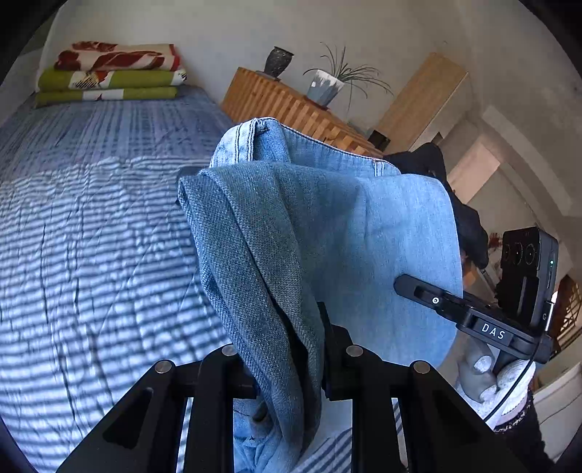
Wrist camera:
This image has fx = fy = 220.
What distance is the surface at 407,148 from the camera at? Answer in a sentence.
The distance from the camera to the surface at 407,148 is 231.4cm.
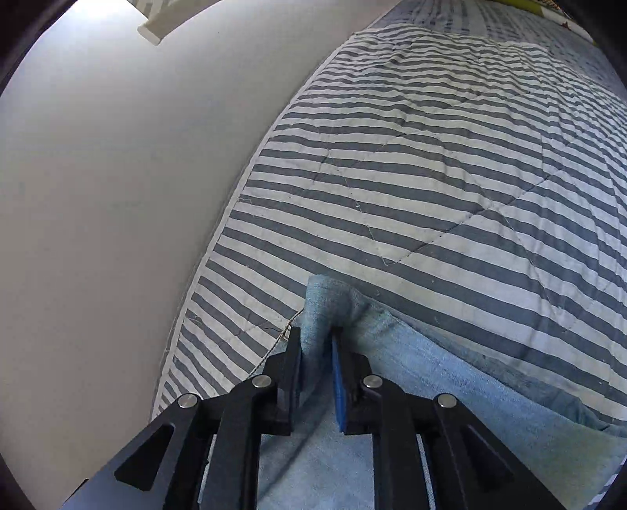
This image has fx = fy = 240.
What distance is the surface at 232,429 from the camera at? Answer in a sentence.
The distance from the camera to the surface at 232,429 is 5.2cm.
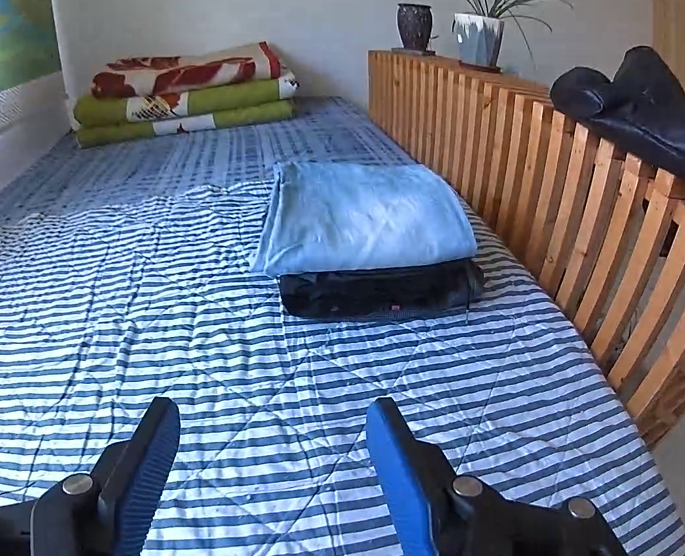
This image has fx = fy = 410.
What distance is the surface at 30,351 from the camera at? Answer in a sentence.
The distance from the camera to the surface at 30,351 is 46.2cm.
